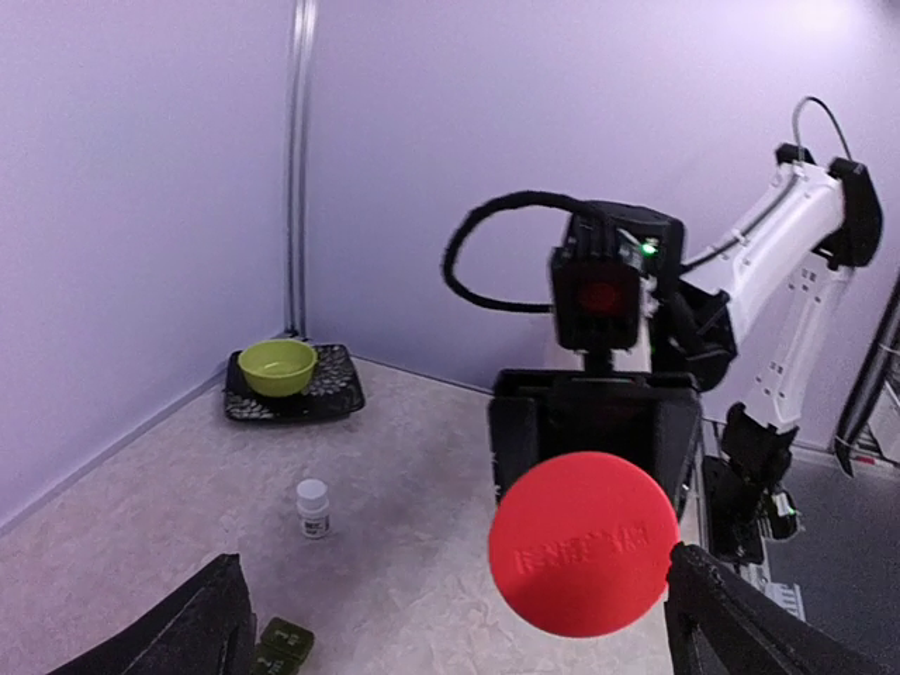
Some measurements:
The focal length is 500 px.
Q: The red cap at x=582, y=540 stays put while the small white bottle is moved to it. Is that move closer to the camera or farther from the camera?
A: closer
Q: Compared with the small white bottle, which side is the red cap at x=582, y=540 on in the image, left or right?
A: right
